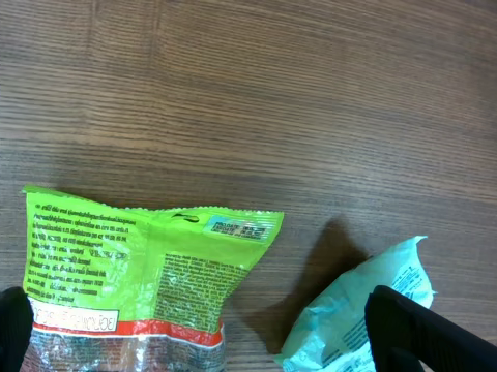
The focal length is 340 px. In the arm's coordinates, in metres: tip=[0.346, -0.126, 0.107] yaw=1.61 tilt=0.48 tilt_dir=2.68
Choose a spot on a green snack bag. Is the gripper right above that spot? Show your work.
Green snack bag: pixel (136, 270)
Spot straight below the gripper: (157, 241)
Gap right in the image: about -0.012 m
Gap up in the image: about -0.015 m
Image right, in the arm's axes = (cos(yaw), sin(yaw)) = (cos(1.61), sin(1.61)) = (-0.039, 0.999)
Image up, in the arm's axes = (-sin(yaw), cos(yaw)) = (-0.999, -0.039)
Move = gap right * image right + gap up * image up = -0.012 * (-0.039, 0.999) + (-0.015) * (-0.999, -0.039) = (0.015, -0.011) m
Goal = tip + move = (0.346, -0.126) + (0.015, -0.011) = (0.361, -0.137) m
Length of the move = sqrt(0.015^2 + (-0.011)^2) = 0.019 m
Lined up (within 0.02 m)? 0.019 < 0.02, so yes
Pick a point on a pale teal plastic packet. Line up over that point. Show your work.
Pale teal plastic packet: pixel (327, 345)
Spot straight below the gripper: (157, 241)
Gap right in the image: about 0.109 m
Gap up in the image: about -0.071 m
Image right, in the arm's axes = (cos(yaw), sin(yaw)) = (cos(1.61), sin(1.61)) = (-0.039, 0.999)
Image up, in the arm's axes = (-sin(yaw), cos(yaw)) = (-0.999, -0.039)
Move = gap right * image right + gap up * image up = 0.109 * (-0.039, 0.999) + (-0.071) * (-0.999, -0.039) = (0.067, 0.112) m
Goal = tip + move = (0.346, -0.126) + (0.067, 0.112) = (0.413, -0.014) m
Length of the move = sqrt(0.067^2 + 0.112^2) = 0.131 m
Already lined up (within 0.02 m)? 0.131 >= 0.02, so no
